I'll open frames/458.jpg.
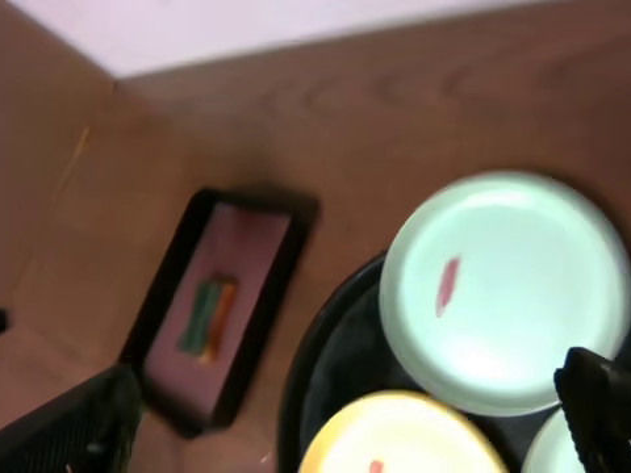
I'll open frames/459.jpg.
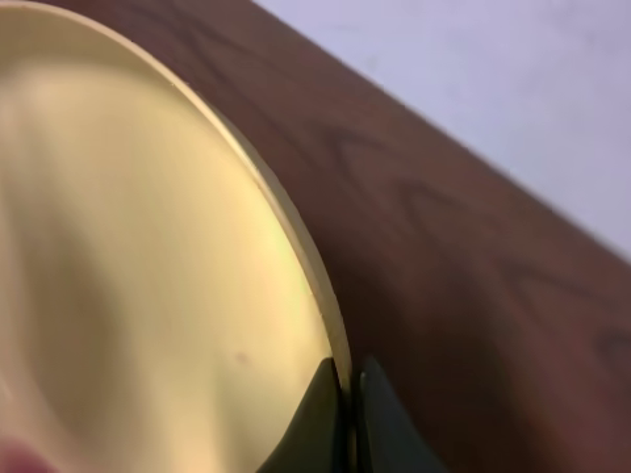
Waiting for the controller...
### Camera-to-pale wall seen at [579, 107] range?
around 32.6 cm

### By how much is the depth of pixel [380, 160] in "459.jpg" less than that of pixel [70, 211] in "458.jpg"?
46.5 cm

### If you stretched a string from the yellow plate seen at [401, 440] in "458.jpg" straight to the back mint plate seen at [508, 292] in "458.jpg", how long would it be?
around 15.1 cm

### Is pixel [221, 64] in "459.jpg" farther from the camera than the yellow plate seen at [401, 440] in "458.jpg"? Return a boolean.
true

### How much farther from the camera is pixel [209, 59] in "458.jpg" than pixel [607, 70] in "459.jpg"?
46.0 cm

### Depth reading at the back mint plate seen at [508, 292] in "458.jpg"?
around 33.3 cm

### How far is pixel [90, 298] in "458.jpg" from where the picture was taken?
around 70.2 cm

